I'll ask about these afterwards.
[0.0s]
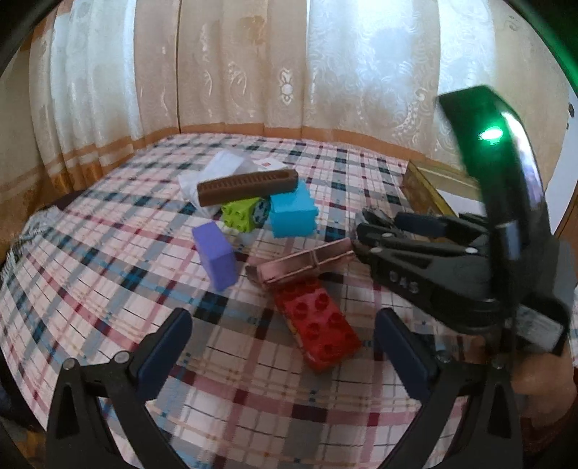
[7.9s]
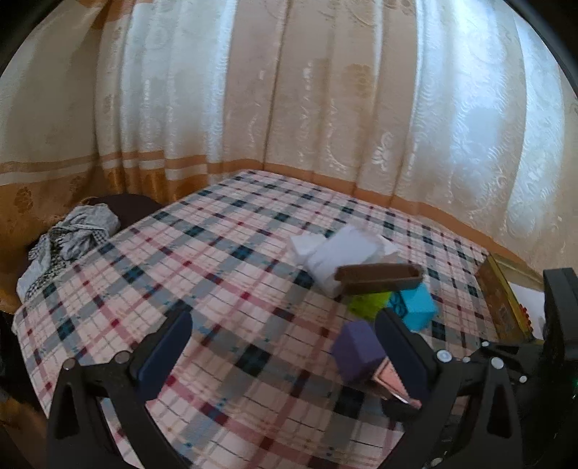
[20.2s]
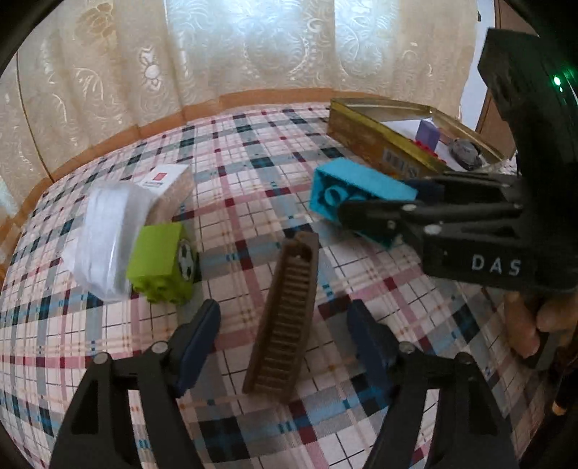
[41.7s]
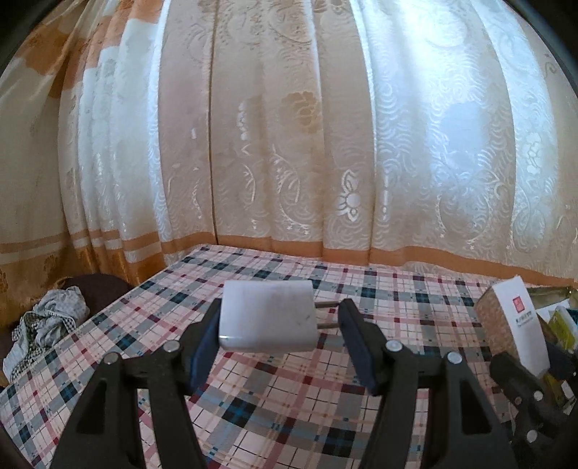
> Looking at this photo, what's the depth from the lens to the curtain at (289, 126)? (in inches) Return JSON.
{"answer_in": 13}
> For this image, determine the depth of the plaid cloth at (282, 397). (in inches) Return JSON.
{"answer_in": 6}
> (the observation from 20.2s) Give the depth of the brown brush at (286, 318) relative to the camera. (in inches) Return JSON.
{"answer_in": 4}
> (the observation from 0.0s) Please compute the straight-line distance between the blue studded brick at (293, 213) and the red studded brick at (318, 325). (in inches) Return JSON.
{"answer_in": 4}
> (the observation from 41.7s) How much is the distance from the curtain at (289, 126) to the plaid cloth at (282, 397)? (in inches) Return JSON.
{"answer_in": 14}
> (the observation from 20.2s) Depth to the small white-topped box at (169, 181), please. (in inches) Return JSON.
{"answer_in": 6}
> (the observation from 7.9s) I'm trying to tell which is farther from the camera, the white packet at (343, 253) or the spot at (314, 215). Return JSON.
{"answer": "spot at (314, 215)"}
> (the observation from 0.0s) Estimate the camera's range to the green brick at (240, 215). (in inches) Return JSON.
{"answer_in": 8}
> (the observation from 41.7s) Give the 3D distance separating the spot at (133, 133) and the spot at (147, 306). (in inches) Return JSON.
{"answer_in": 16}
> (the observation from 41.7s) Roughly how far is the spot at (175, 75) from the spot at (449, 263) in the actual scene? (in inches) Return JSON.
{"answer_in": 25}
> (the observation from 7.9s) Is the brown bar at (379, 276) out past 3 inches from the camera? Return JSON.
{"answer": true}
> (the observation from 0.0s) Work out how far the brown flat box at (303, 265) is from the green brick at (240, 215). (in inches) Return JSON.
{"answer_in": 3}
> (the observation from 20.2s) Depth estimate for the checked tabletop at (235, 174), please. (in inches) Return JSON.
{"answer_in": 8}
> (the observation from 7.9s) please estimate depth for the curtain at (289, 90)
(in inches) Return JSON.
{"answer_in": 15}
